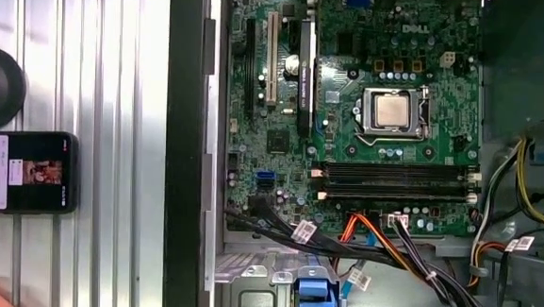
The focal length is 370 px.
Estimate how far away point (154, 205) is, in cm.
37.2
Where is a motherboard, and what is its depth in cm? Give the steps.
Pixel: (354, 78)
Edge pixels: (229, 103), (479, 107)
Apparent span = √((479 − 229)² + (107 − 103)²) = 250 px
Physical span ≈ 24.3 cm
Depth = focal length × physical span / apparent span = 370 × 24.3 / 250 = 36.0 cm
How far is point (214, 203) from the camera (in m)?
0.207
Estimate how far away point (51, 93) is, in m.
0.372
